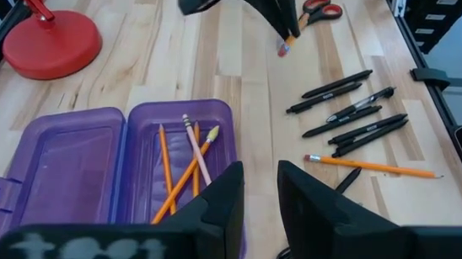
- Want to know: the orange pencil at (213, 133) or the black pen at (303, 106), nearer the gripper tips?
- the orange pencil
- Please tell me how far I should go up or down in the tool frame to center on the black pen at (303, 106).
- 2.4 inches down
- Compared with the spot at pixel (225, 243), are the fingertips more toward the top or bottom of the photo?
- top
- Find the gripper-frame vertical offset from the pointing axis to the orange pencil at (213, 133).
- 3.2 inches down
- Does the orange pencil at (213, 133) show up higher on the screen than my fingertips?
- yes
